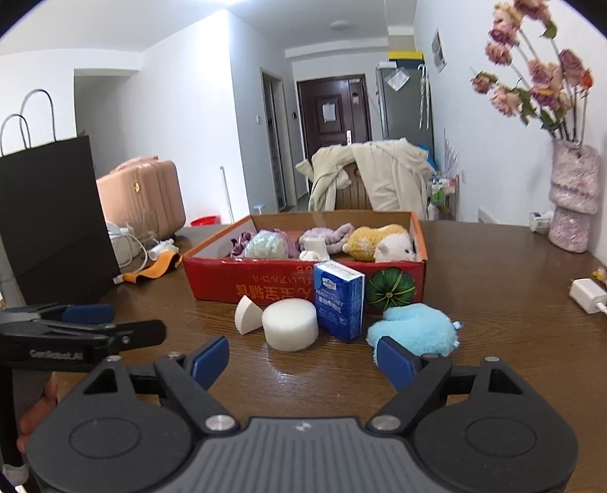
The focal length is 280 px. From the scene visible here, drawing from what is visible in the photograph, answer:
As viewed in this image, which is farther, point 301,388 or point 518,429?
point 301,388

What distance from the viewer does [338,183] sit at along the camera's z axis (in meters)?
1.12

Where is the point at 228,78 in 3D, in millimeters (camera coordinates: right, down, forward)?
(-758, -1949, 2239)

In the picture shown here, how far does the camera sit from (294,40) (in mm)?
3036

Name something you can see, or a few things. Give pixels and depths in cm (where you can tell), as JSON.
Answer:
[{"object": "green pumpkin toy", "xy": [391, 290], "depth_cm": 29.9}, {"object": "black paper bag", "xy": [53, 216]}, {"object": "blue plush", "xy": [414, 328], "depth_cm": 23.5}]

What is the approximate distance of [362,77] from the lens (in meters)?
3.57

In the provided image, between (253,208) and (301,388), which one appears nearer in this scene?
(301,388)

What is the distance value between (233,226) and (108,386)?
446 millimetres

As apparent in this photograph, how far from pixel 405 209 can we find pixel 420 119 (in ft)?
6.66

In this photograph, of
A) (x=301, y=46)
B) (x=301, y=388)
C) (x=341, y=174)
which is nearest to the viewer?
(x=301, y=388)

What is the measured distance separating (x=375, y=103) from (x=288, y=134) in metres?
1.45

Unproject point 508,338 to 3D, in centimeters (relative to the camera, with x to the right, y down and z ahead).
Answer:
(22.0, 6.9, 24.1)

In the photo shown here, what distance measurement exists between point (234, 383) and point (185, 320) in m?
0.15

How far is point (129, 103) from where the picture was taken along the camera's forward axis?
257.9 cm

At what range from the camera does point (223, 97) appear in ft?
7.70

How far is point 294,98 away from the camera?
154.10 inches

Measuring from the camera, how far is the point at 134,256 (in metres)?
0.62

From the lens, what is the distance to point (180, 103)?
2.46 metres
